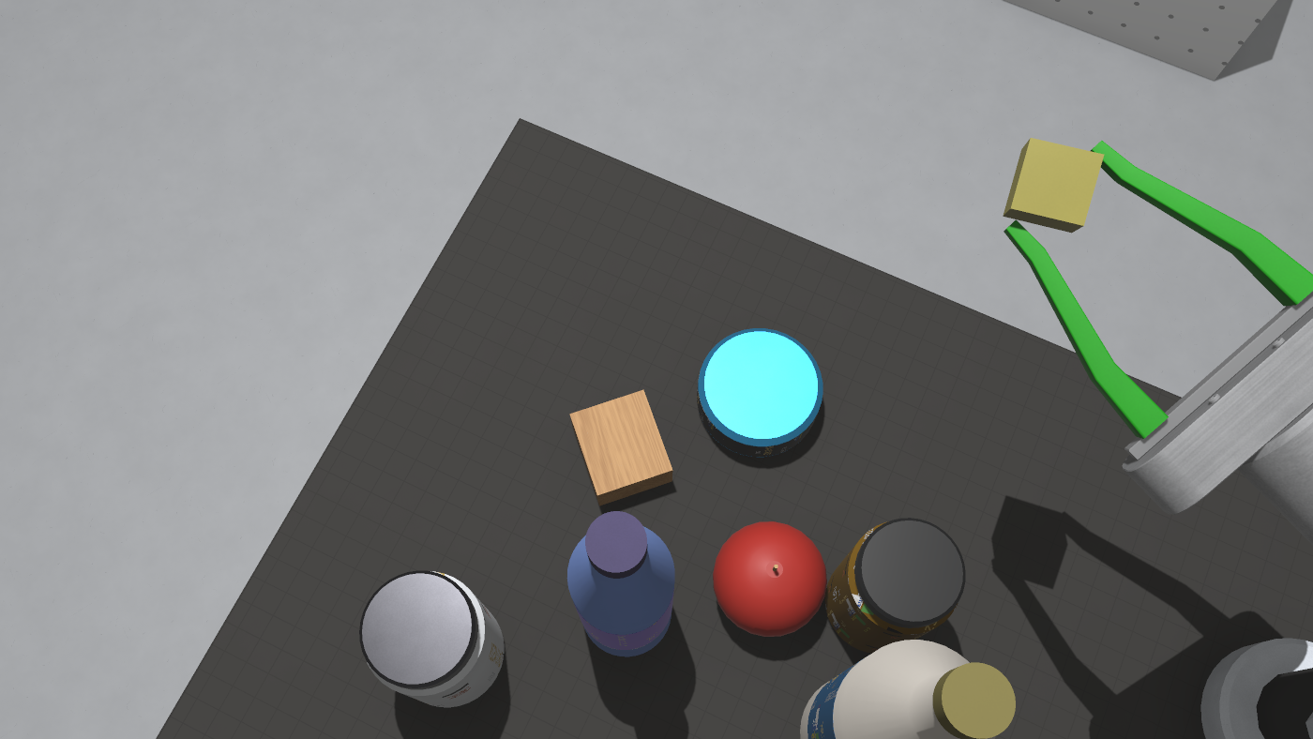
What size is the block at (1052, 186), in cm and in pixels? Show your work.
Real size ≈ 3.4 cm
Edges: (1043, 225), (1063, 146)
Apparent size = √((1063 - 1043)² + (225 - 146)²) = 81 px
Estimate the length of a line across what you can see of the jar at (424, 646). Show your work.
Real size ≈ 6.8 cm
Edges: (386, 685), (475, 596)
Apparent size = √((475 - 386)² + (685 - 596)²) = 126 px
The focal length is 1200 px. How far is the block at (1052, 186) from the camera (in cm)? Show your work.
Depth = focal length × real size / apparent size = 1200 × 3.4 / 81 = 50.4 cm
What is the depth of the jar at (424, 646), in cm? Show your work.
Depth = focal length × real size / apparent size = 1200 × 6.8 / 126 = 64.8 cm
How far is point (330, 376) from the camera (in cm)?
176.7
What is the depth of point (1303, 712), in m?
0.69
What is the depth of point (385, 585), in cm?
68.3
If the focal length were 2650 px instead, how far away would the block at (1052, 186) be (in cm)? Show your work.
Depth = focal length × real size / apparent size = 2650 × 3.4 / 81 = 111.2 cm
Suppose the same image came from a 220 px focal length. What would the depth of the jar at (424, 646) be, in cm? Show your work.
Depth = focal length × real size / apparent size = 220 × 6.8 / 126 = 11.9 cm
